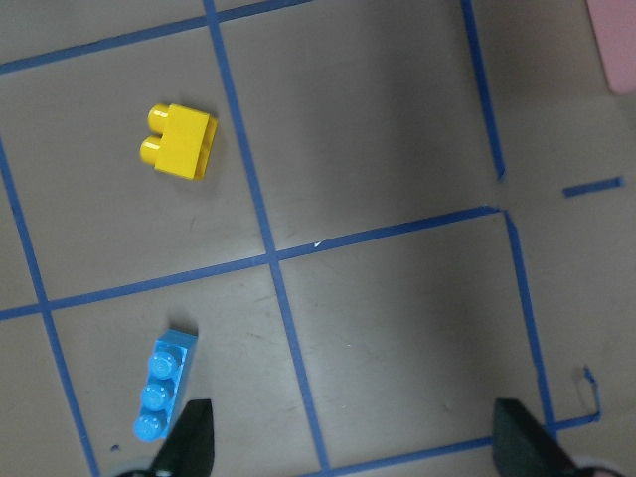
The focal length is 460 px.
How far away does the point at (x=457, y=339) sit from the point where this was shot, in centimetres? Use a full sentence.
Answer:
The point at (x=457, y=339) lies at roughly 47.0 centimeters from the camera.
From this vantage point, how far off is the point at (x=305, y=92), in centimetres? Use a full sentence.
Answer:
The camera sees the point at (x=305, y=92) at a depth of 44.7 centimeters.
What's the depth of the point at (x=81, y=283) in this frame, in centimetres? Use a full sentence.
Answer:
The distance between the camera and the point at (x=81, y=283) comes out to 46.8 centimeters.
